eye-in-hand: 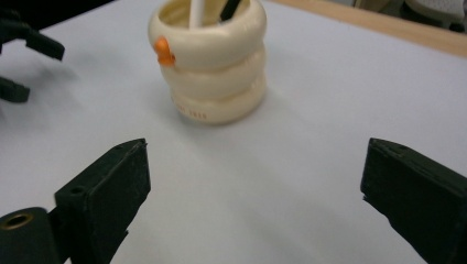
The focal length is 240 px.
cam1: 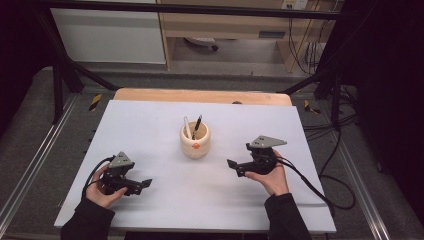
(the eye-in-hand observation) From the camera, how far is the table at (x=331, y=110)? 24.4 cm.
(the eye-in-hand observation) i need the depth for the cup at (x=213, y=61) 17.9 cm.
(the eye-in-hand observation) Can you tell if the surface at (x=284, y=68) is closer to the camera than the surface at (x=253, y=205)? No.
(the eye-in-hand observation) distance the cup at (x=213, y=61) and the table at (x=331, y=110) 13.6 cm.
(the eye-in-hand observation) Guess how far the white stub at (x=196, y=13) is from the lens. 20.0 cm.
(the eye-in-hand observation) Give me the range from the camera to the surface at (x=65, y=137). 25.4 cm.
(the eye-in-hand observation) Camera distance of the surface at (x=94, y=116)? 27.0 cm.
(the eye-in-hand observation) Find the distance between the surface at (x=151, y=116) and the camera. 26.1 cm.
